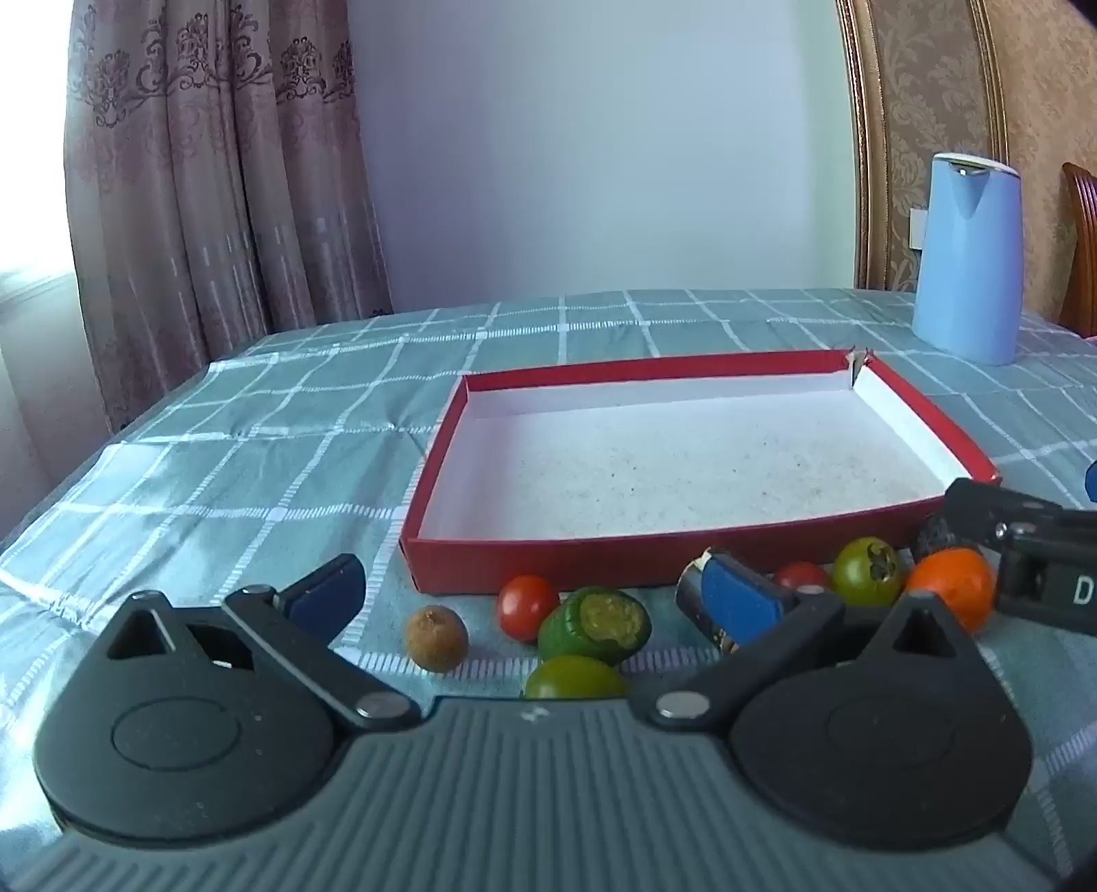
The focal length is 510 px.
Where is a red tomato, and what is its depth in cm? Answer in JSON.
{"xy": [523, 605], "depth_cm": 19.4}
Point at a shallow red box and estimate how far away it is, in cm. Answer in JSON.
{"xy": [596, 472], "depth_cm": 30.1}
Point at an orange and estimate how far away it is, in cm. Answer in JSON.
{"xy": [958, 574], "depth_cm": 14.1}
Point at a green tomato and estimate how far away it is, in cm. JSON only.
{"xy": [866, 574], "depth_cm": 16.7}
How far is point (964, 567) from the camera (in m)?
0.141
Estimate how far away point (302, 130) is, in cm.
100.5
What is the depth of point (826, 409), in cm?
33.7
